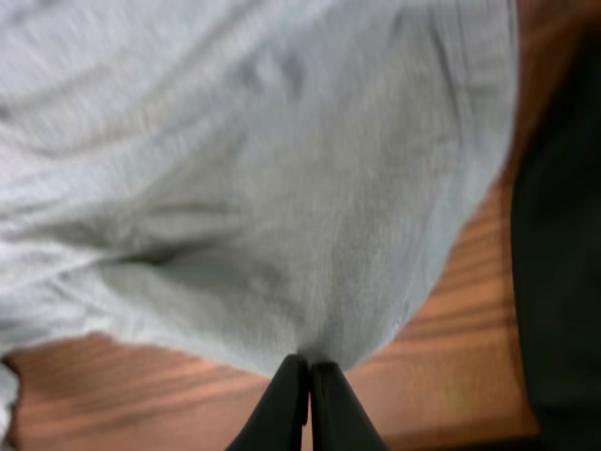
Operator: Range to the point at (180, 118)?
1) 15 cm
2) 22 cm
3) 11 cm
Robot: 2
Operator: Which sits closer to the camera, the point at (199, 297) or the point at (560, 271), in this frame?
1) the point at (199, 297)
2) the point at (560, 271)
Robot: 2
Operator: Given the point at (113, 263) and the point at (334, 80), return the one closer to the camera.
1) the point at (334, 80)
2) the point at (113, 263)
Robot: 1
